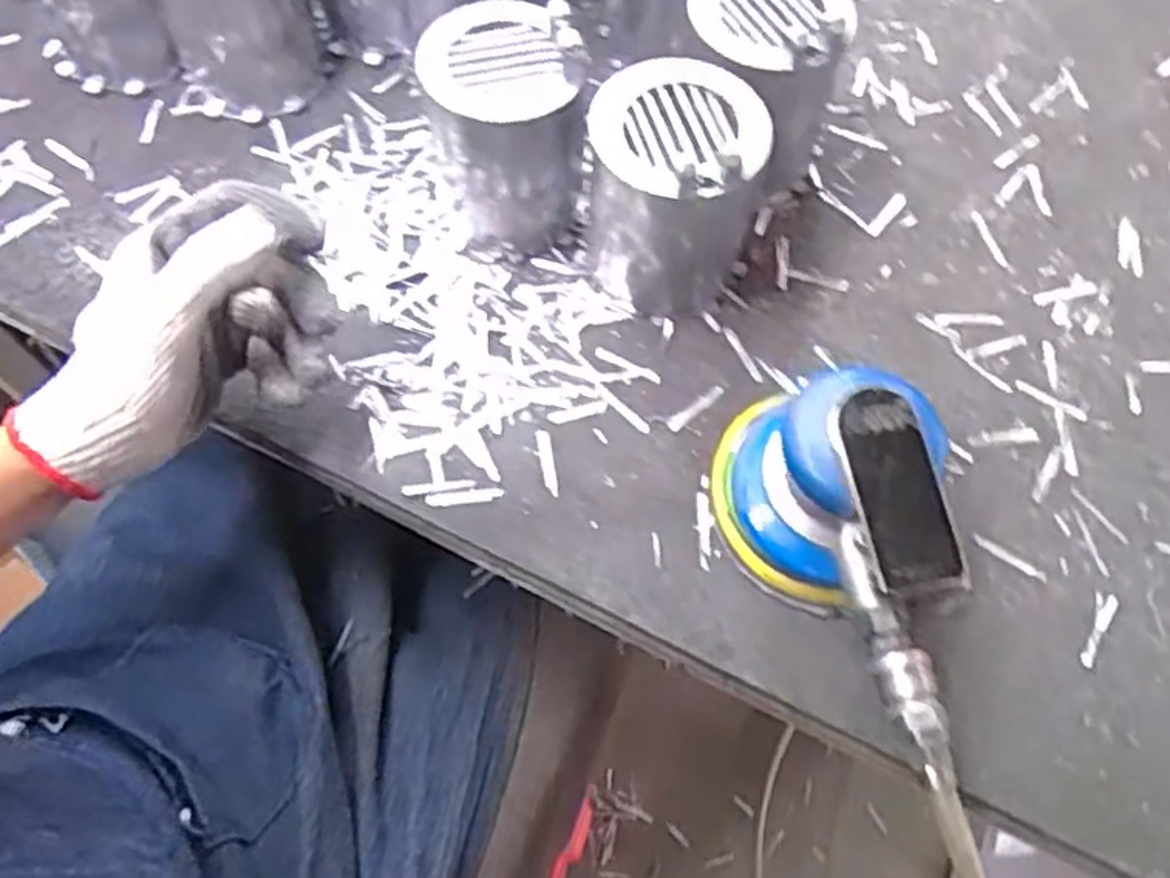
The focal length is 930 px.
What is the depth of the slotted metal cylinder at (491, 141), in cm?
52.2
